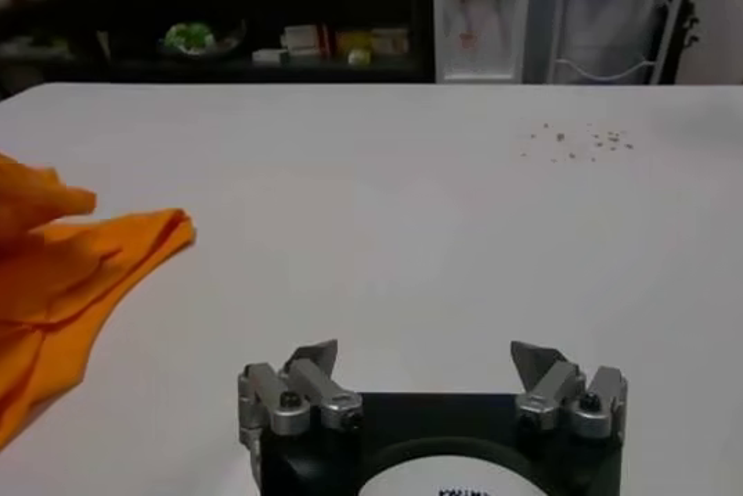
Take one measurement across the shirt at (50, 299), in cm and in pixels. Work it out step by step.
Actual size ≈ 18.9 cm
Opposite edges: (3, 447), (86, 190)
Size in pixels = √((86 − 3)² + (447 − 190)²) = 270 px
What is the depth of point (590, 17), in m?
1.698
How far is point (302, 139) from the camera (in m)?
0.542
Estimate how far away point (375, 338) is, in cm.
30.3
